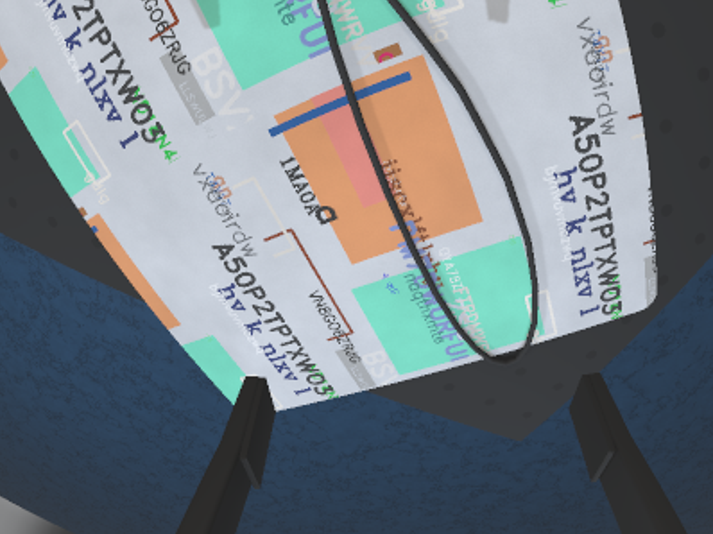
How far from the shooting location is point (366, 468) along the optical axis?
1.998m

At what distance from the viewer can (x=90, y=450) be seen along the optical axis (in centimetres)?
219.7

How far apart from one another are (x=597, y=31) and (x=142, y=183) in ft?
0.765

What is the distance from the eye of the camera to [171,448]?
205.9cm

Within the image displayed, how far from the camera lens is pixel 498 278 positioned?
0.244 m

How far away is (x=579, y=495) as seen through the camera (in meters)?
2.102

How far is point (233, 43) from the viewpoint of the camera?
0.186 meters

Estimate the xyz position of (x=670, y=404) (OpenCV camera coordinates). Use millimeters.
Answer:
(1379, 595, 1649)

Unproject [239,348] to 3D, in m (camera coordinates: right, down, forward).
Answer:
(-0.076, 0.051, 0.289)

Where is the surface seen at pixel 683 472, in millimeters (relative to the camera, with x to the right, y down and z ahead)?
(1842, 1156, 1984)

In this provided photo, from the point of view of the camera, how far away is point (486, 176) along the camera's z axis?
0.695 feet

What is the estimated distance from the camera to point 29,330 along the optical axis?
168.3cm

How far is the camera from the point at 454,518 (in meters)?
2.269

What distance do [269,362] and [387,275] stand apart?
10.4 cm

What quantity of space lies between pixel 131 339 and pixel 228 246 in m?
1.633

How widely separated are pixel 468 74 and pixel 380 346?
0.540 ft
